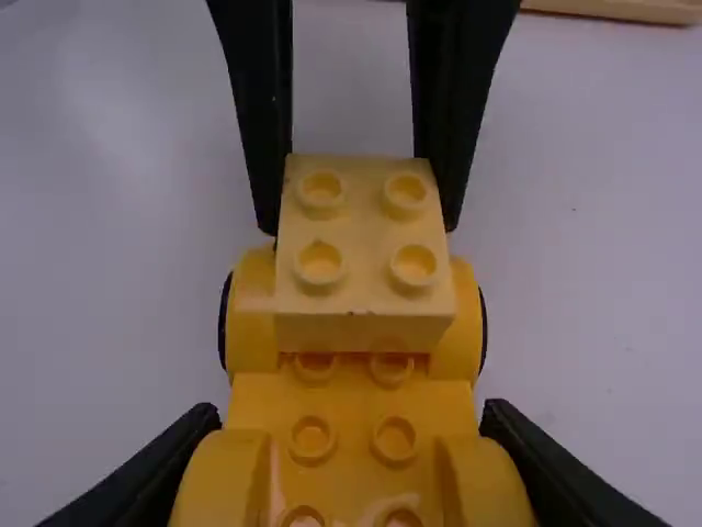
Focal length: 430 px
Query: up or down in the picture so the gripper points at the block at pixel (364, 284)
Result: up
